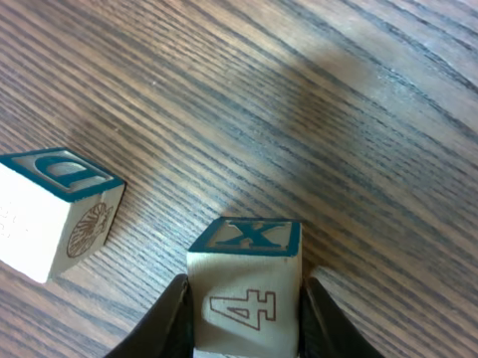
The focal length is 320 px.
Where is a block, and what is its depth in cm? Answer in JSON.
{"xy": [51, 194], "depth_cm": 9.2}
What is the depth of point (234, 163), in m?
0.109
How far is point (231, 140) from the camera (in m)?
0.108
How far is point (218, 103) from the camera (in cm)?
10.7
